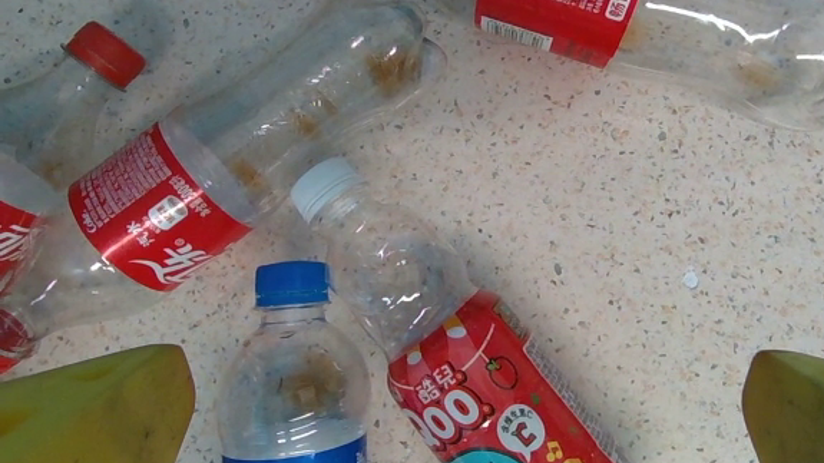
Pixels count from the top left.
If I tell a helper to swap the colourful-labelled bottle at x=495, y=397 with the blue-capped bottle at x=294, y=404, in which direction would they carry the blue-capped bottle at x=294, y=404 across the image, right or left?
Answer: Right.
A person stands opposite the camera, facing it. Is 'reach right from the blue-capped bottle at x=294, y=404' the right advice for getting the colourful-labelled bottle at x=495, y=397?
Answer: No.
